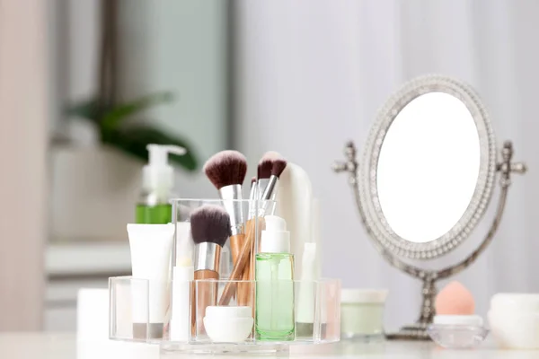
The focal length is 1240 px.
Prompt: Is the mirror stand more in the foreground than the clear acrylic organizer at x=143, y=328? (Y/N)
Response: N

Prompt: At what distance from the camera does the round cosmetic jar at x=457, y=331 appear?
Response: about 4.1 ft

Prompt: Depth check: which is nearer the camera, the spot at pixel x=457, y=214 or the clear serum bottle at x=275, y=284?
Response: the clear serum bottle at x=275, y=284

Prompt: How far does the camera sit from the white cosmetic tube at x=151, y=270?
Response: about 3.8 ft

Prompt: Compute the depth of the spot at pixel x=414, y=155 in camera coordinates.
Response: about 4.6 ft

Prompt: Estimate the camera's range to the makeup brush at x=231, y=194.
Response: about 4.0 ft

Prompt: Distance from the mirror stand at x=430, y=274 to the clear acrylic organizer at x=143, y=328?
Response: about 1.3 ft

